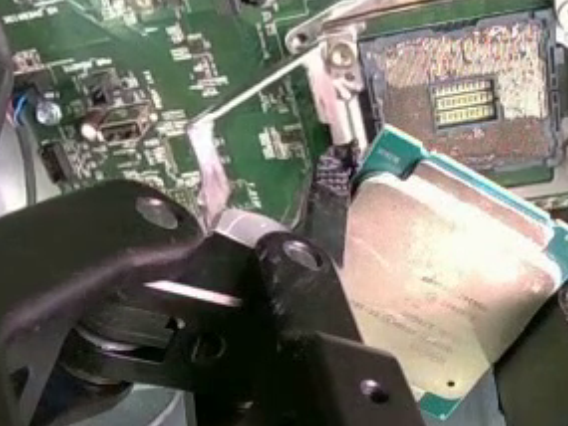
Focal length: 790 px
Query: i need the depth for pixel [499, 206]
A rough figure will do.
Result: I'd say 14 cm.
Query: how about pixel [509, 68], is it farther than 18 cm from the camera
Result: yes
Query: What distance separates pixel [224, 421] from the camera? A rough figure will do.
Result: Somewhere near 11 cm.
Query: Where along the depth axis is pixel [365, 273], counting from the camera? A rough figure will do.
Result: Close to 15 cm.
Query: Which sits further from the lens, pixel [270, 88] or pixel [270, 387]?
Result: Pixel [270, 88] lies farther out.
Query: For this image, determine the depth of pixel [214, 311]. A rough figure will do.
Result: The camera is 11 cm from pixel [214, 311].
